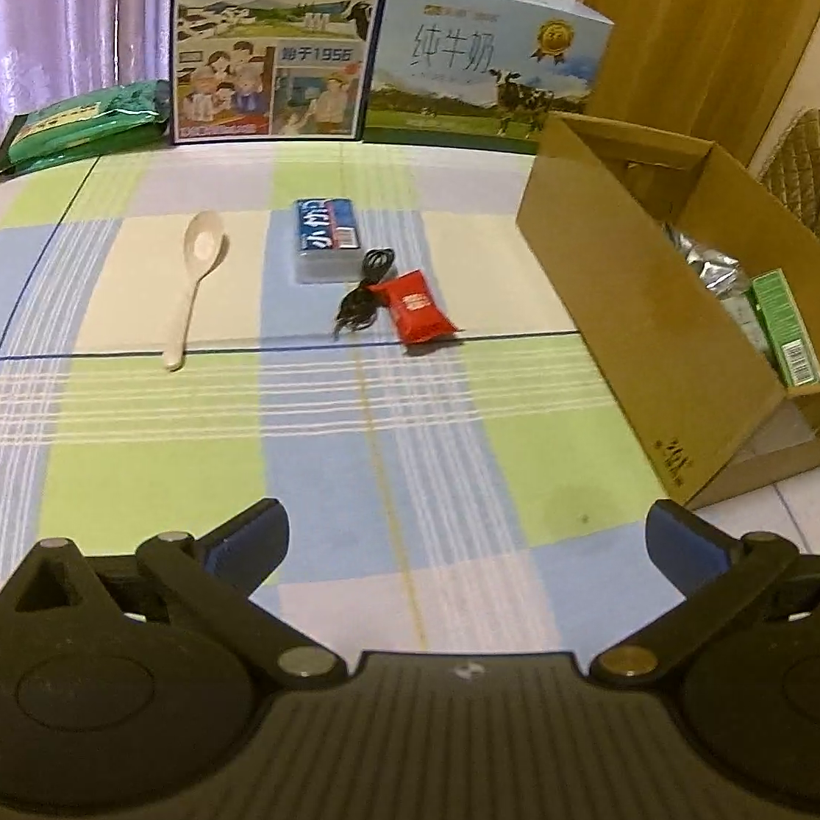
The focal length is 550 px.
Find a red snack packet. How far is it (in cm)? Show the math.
Pixel: (418, 317)
Endpoints: (393, 320), (432, 297)
Apparent size = √((432 − 393)² + (320 − 297)²) = 45 px
True size ≈ 3.5 cm
Depth = focal length × true size ÷ apparent size = 550 × 3.5 ÷ 45 = 42.8 cm
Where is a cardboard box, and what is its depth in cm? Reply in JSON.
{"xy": [720, 429], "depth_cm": 30.7}
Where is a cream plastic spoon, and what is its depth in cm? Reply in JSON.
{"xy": [205, 231], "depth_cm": 41.5}
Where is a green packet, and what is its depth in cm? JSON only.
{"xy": [132, 115], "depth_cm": 46.9}
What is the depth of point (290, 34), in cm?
47.0
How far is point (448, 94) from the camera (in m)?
0.577
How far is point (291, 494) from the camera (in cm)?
30.3
